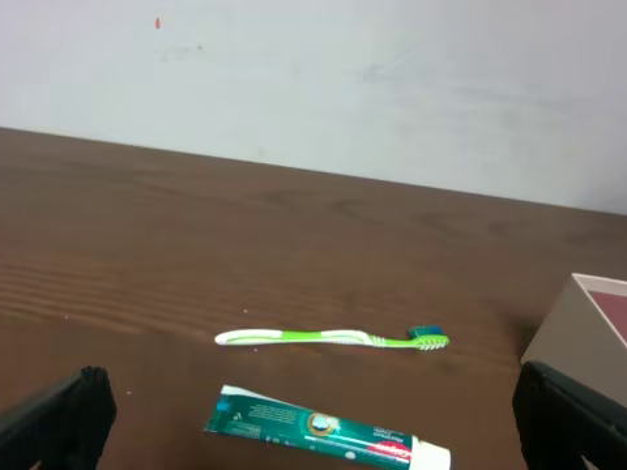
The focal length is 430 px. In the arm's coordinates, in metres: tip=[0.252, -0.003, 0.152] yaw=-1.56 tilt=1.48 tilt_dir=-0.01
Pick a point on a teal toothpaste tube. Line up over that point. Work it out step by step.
Teal toothpaste tube: pixel (255, 417)
Spot straight below the gripper: below the picture
Gap right in the picture: about -0.005 m
Gap up in the picture: about 0.099 m
Picture right, in the arm's axes = (cos(yaw), sin(yaw)) = (cos(-1.56), sin(-1.56)) = (0.011, -1.000)
Picture up, in the arm's axes = (-sin(yaw), cos(yaw)) = (1.000, 0.011)
Move = gap right * picture right + gap up * picture up = -0.005 * (0.011, -1.000) + 0.099 * (1.000, 0.011) = (0.099, 0.006) m
New position = tip + move = (0.252, -0.003) + (0.099, 0.006) = (0.351, 0.003) m
Length of the move = sqrt(0.099^2 + 0.006^2) = 0.099 m
Lined up already (within 0.02 m)? 0.099 >= 0.02, so no
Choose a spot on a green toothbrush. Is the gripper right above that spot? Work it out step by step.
Green toothbrush: pixel (426, 337)
Spot straight below the gripper: below the picture
Gap right in the picture: about 0.128 m
Gap up in the picture: about 0.191 m
Picture right, in the arm's axes = (cos(yaw), sin(yaw)) = (cos(-1.56), sin(-1.56)) = (0.011, -1.000)
Picture up, in the arm's axes = (-sin(yaw), cos(yaw)) = (1.000, 0.011)
Move = gap right * picture right + gap up * picture up = 0.128 * (0.011, -1.000) + 0.191 * (1.000, 0.011) = (0.192, -0.126) m
New position = tip + move = (0.252, -0.003) + (0.192, -0.126) = (0.444, -0.129) m
Length of the move = sqrt(0.192^2 + (-0.126)^2) = 0.230 m
Lined up (within 0.02 m)? 0.230 >= 0.02, so no
